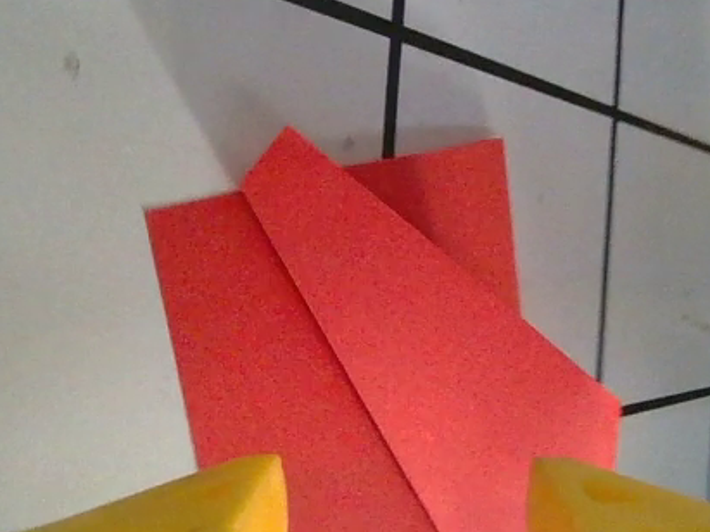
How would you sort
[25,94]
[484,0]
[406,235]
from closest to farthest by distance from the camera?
[25,94]
[406,235]
[484,0]

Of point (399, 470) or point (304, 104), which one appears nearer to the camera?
point (304, 104)

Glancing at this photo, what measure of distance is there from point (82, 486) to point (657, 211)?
20.7 cm

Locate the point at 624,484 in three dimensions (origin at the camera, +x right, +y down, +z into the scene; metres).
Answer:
(0.032, 0.026, 0.080)

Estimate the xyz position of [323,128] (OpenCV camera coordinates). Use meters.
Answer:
(-0.006, -0.029, 0.143)

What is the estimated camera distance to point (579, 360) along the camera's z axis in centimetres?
21.3

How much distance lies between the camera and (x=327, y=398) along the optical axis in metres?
0.148

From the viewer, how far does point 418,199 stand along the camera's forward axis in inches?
6.26

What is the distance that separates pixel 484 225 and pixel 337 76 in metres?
0.057

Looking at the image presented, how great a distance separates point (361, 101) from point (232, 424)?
73 mm

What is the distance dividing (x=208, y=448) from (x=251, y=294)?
0.030 meters

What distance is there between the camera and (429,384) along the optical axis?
15.6 centimetres

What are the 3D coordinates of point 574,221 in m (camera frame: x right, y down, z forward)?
(0.068, -0.014, 0.206)

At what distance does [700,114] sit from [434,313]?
17.6 cm

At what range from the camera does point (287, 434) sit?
0.142m

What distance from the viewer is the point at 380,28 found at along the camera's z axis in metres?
0.152

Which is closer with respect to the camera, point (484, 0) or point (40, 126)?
point (40, 126)

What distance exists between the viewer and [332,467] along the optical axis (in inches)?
5.91

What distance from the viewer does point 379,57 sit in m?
0.152

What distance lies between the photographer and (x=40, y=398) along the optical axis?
0.111 m

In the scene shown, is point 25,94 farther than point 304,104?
No

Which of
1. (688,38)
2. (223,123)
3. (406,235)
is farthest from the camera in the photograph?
(688,38)
